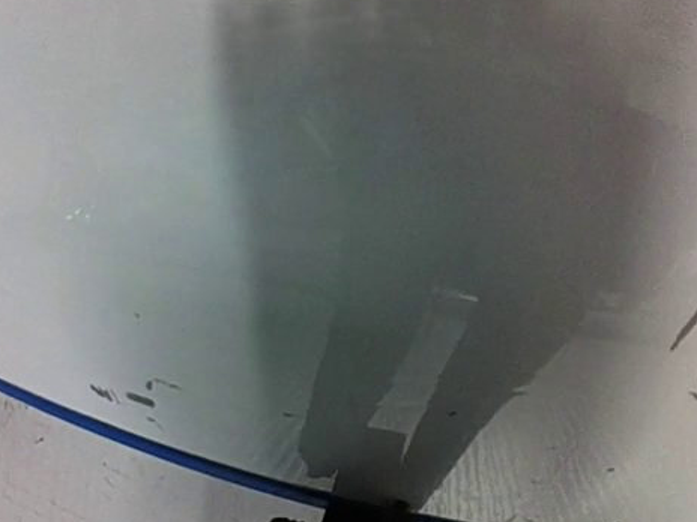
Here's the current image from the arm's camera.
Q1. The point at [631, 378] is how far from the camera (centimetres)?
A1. I'd estimate 7.8 cm.

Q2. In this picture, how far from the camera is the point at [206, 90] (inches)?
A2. Its depth is about 2.5 in.

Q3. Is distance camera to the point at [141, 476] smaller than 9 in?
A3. Yes

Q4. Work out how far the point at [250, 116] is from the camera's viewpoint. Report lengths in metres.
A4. Approximately 0.065 m.

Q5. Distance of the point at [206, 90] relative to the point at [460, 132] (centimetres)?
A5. I get 3.3 cm.

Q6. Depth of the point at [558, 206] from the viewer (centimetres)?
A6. Close to 6.4 cm.

